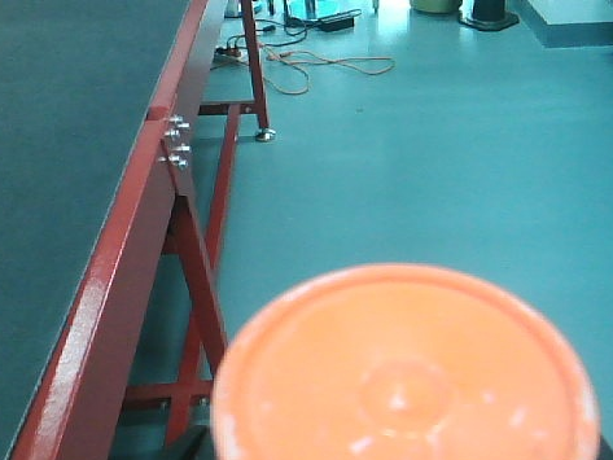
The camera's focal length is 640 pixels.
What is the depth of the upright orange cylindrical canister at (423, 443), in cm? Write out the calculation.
Real size ~ 4.8 cm
Edges: (214, 443), (598, 443)
Size in pixels = 598 - 214 = 384 px
Distance from the camera = focal length * real size / size in pixels = 640 * 4.8 / 384 = 8.0 cm
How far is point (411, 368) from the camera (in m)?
0.09
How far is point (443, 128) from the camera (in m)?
2.37
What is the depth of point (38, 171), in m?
0.76
